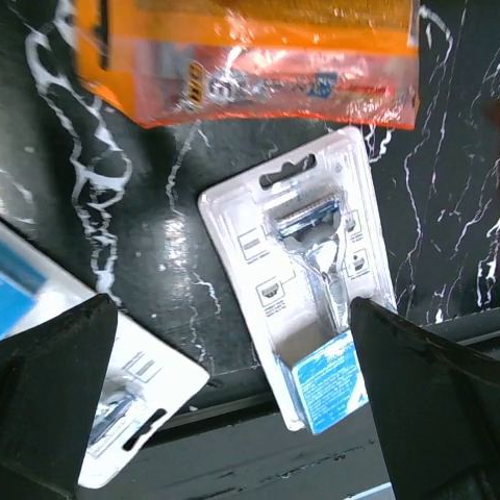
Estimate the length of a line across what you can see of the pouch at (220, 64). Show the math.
True size ≈ 16.6 cm
Edges: (76, 64), (418, 64)
Size in the image = 418 - 76 = 342 px
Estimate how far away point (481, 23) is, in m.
0.24
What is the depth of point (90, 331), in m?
0.12
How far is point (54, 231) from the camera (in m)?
0.20
